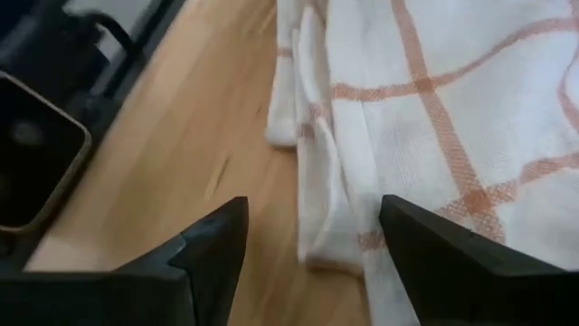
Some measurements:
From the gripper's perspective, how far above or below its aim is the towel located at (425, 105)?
Up by 3.5 cm.
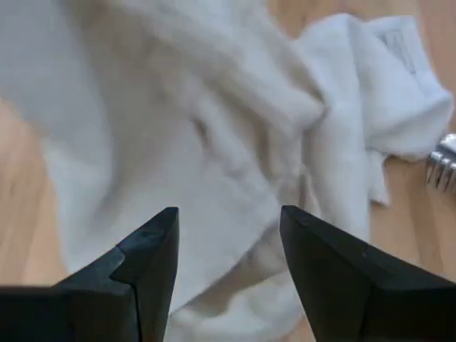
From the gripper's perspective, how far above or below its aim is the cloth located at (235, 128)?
Up by 1.5 cm.
